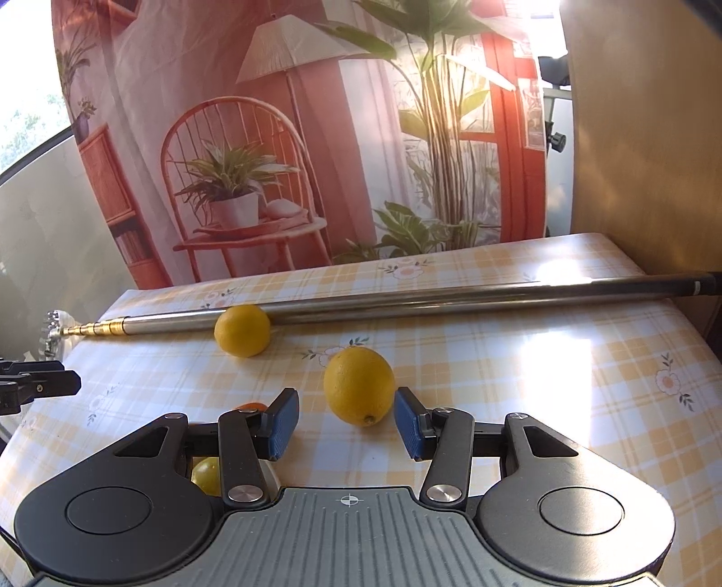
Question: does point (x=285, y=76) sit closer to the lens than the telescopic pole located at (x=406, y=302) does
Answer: No.

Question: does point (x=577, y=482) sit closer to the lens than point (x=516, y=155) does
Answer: Yes.

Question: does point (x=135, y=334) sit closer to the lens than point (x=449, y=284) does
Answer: No.

